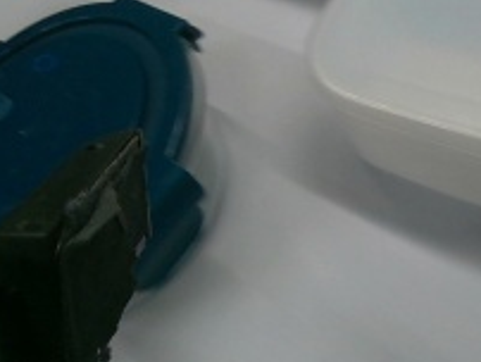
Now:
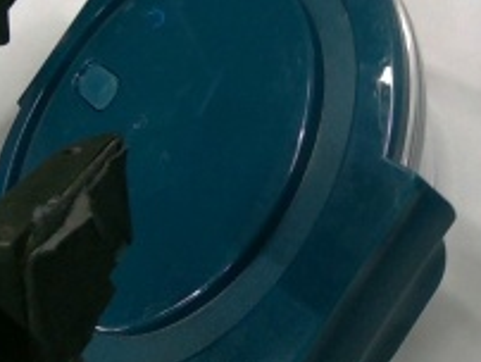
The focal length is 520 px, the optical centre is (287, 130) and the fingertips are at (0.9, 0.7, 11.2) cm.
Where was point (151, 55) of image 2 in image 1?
[38, 88]
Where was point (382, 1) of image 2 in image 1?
[188, 74]
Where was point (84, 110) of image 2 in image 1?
out of view
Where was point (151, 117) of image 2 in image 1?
[34, 129]
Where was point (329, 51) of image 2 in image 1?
[152, 98]
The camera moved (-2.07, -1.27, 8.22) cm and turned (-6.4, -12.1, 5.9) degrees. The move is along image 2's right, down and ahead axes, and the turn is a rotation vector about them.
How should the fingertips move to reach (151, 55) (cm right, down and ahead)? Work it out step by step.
Same point in image 1: (38, 88)
Lens distortion: small
With the camera's turn undone = (38, 88) rotated by (6.4, 12.1, -5.9) degrees = (154, 53)
Shift in x = 154 − 151 = 3 px, too small to triangulate
Depth by eye ≈ 15.4 cm
Right of the camera = (x − centre x) × depth ÷ focal length = (151 − 287) × 15.4 ÷ 520 = -4.0 cm
Down from the camera = (y − centre y) × depth ÷ focal length = (55 − 130) × 15.4 ÷ 520 = -2.2 cm
From the fingertips = (right, down, depth) − fingertips = (-4.0, -2.2, 15.4) − (0.9, 0.7, 11.2) = (-4.9, -2.9, 4.2) cm
If I closed now, would that point be between the fingertips? no
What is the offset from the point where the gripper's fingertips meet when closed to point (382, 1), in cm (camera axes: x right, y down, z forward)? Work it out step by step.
Same point in image 1: (188, 74)
Lens distortion: small
With the camera's turn undone = (188, 74) rotated by (6.4, 12.1, -5.9) degrees = (290, 21)
Shift in x = 290 − 382 = -92 px
Pixels from centre = 290 − 287 = 3 px
Depth = (focal length × move right − pixels from centre × move ahead) ÷ shift = (520 × (-2.07) − 3 × 8.22) ÷ (-92) = (-1076.4 − 24.66) ÷ (-92) = -1101.06 ÷ (-92) = 12.0 cm
Right of the camera = (x − centre x) × depth ÷ focal length = (382 − 287) × 12.0 ÷ 520 = 2.2 cm
Down from the camera = (y − centre y) × depth ÷ focal length = (1 − 130) × 12.0 ÷ 520 = -3.0 cm
From the fingertips = (right, down, depth) − fingertips = (2.2, -3.0, 12.0) − (0.9, 0.7, 11.2) = (1.3, -3.7, 0.8) cm
If I closed now, would that point be between the fingertips? no
